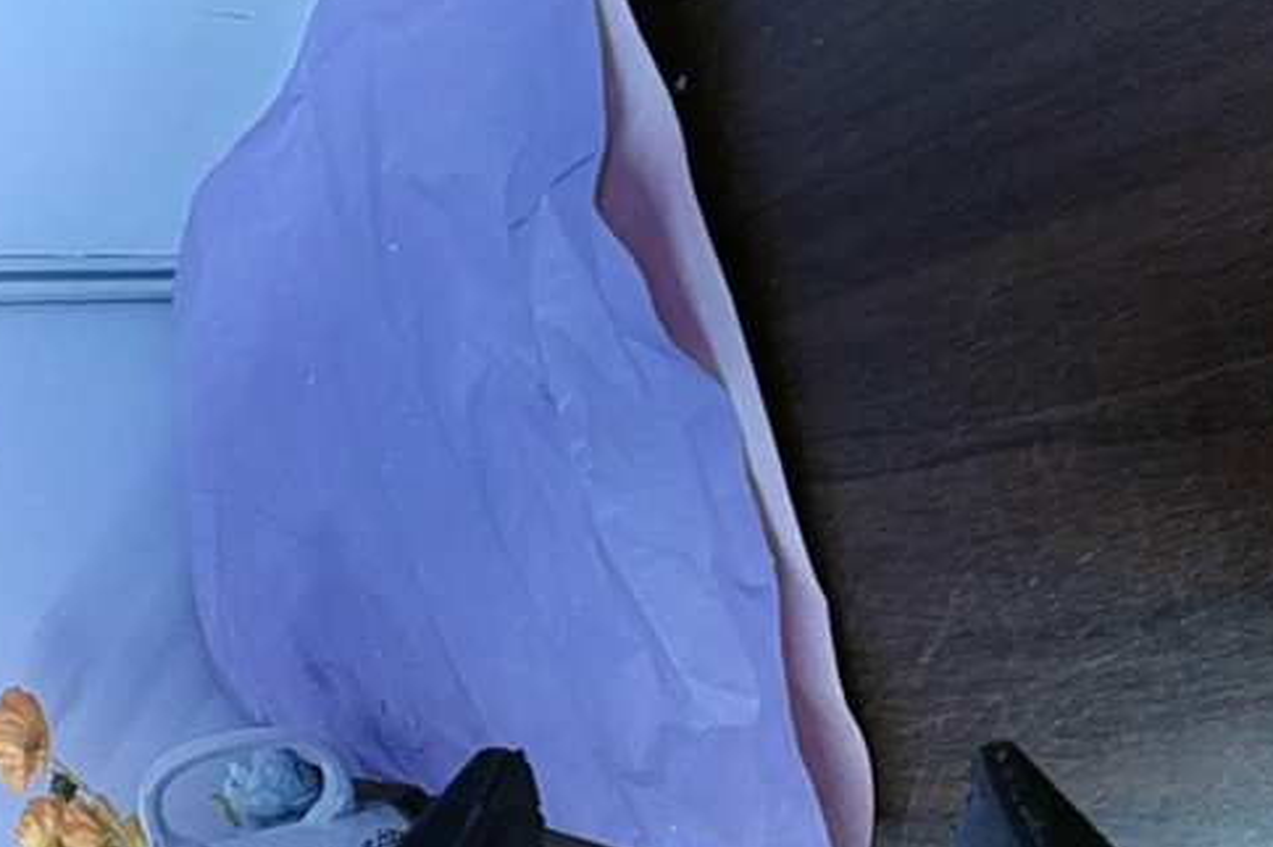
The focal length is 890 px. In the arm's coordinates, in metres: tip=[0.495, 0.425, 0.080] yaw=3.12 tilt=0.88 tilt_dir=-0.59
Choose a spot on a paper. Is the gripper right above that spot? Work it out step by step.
Paper: at (474, 524)
Going straight down, the gripper lands at: (1009, 649)
Gap right in the image ≈ -0.153 m
Gap up in the image ≈ 0.001 m
Image right, in the arm's axes = (cos(yaw), sin(yaw)) = (cos(3.12), sin(3.12)) = (-1.000, 0.022)
Image up, in the arm's axes = (-sin(yaw), cos(yaw)) = (-0.022, -1.000)
Move = gap right · image right + gap up · image up = -0.153 · (-1.000, 0.022) + 0.001 · (-0.022, -1.000) = (0.153, -0.004) m
New position = tip + move = (0.495, 0.425) + (0.153, -0.004) = (0.648, 0.421) m
Length of the move = √(0.153² + (-0.004)²) = 0.153 m
Lined up (within 0.02 m)? 0.153 ≥ 0.02, so no
